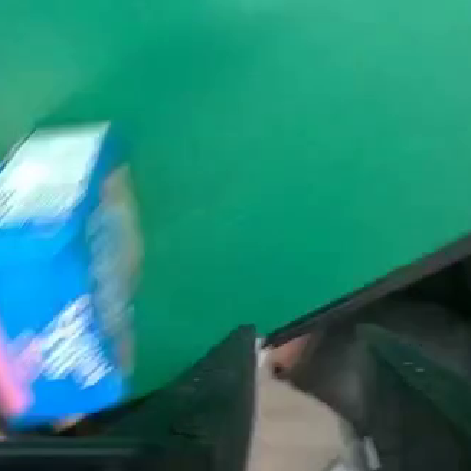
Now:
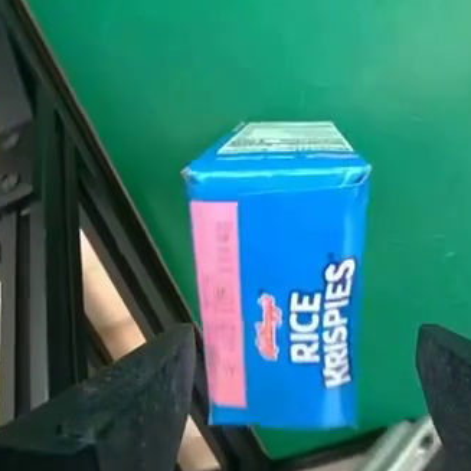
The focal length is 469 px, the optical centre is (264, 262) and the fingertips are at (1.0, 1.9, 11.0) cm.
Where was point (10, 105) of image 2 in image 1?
out of view
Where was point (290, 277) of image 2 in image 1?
[40, 316]
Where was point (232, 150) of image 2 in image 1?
out of view
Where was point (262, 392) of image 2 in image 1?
[47, 397]
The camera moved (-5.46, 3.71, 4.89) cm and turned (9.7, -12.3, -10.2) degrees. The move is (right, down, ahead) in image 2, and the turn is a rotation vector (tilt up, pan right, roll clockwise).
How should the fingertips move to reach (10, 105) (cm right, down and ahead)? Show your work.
Same point in image 1: out of view, so can't triangulate
Estimated depth: about 19.3 cm
Right of the camera: about -10.6 cm
Down from the camera: about -6.5 cm
From the fingertips = (right, down, depth) - fingertips = (-10.6, -6.5, 19.3) - (1.0, 1.9, 11.0) = (-11.6, -8.4, 8.3) cm
Between the fingers? no
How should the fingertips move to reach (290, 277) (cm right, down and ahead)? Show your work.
Same point in image 1: (40, 316)
Lens distortion: small
Corrected for the turn = (40, 316) rotated by (-9.7, 12.3, 10.2) degrees = (137, 361)
Disparity in x = 137 - 290 = -153 px
Pixels from centre = 137 - 264 = -127 px
Depth = (focal length * move right - pixels from centre * move ahead) / disparity = (469 * (-5.46) - (-127) * 4.89) / (-153) = (-2560.74 - (-621.03)) / (-153) = -1939.71 / (-153) = 12.7 cm
Right of the camera = (x - centre x) * depth / focal length = (290 - 264) * 12.7 / 469 = 0.7 cm
Down from the camera = (y - centre y) * depth / focal length = (277 - 262) * 12.7 / 469 = 0.4 cm
From the fingertips = (right, down, depth) - fingertips = (0.7, 0.4, 12.7) - (1.0, 1.9, 11.0) = (-0.3, -1.5, 1.7) cm
Between the fingers? no
